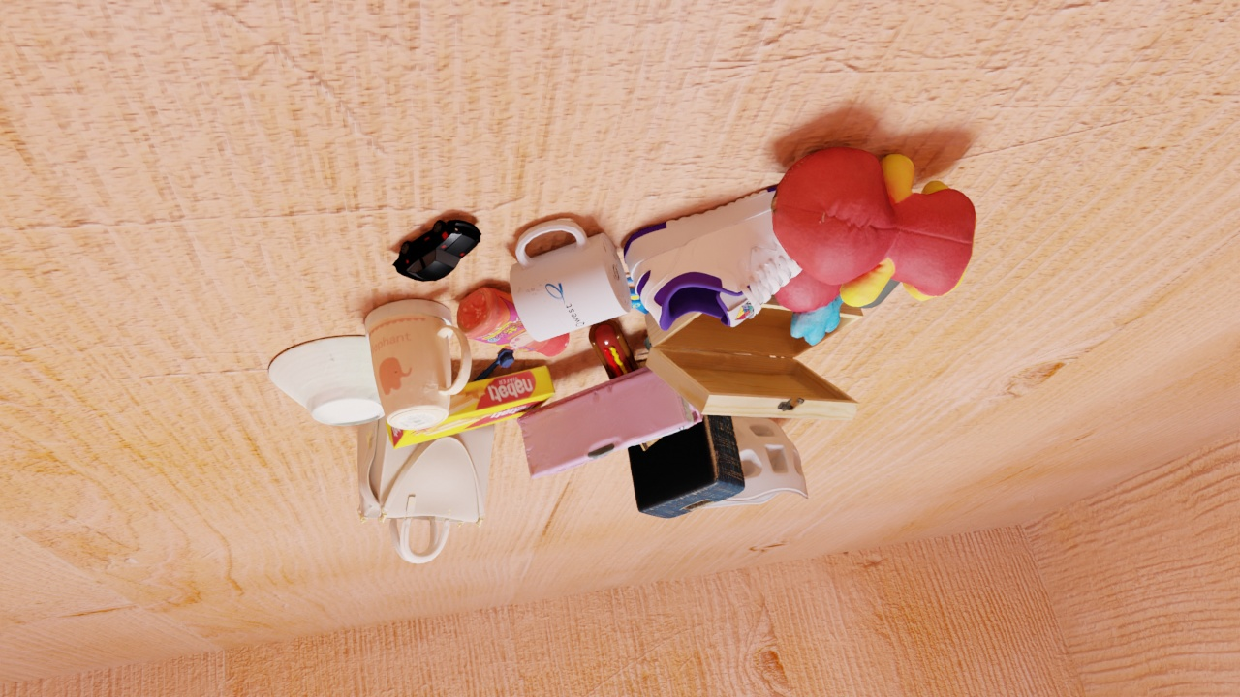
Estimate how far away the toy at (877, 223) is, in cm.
82.8
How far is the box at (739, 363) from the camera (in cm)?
106.9
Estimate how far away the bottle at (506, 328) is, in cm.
98.4
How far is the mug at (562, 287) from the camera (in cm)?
87.9
